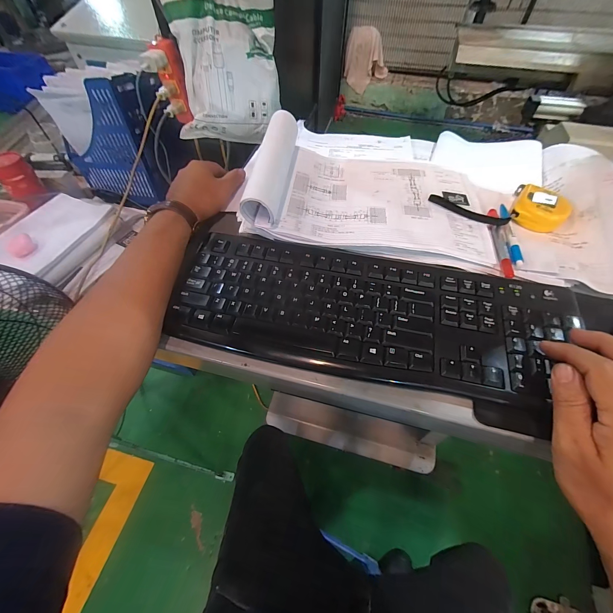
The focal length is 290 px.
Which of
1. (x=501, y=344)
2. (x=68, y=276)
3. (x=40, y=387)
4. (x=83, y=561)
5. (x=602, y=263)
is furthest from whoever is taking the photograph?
(x=83, y=561)

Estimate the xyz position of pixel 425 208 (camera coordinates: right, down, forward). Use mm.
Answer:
(159, -130, 381)

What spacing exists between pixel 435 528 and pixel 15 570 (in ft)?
4.383

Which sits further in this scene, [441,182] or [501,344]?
[441,182]

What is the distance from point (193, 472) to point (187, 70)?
1260 millimetres

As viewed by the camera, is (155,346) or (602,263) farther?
(602,263)

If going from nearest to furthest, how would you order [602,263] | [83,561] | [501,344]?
[501,344]
[602,263]
[83,561]

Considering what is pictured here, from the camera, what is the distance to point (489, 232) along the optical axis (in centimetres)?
36.9

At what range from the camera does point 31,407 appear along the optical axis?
0.228 meters

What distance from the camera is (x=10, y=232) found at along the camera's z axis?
2.553ft

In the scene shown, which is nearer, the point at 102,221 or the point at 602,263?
the point at 602,263

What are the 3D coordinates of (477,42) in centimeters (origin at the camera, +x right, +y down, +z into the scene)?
(103.8, -160.2, 173.7)

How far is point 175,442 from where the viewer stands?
1.210 meters

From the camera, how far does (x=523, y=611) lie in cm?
93.0

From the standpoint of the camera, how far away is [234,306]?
316 mm

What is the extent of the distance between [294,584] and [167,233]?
57.6 centimetres

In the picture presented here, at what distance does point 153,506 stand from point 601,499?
131.2 centimetres

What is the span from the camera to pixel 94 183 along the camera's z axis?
2.942 ft

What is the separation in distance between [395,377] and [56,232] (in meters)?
0.916

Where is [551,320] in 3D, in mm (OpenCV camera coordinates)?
(253, 15, 296)

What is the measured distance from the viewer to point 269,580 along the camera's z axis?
0.472 metres

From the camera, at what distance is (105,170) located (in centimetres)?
84.0

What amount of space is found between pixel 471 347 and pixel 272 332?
0.655ft
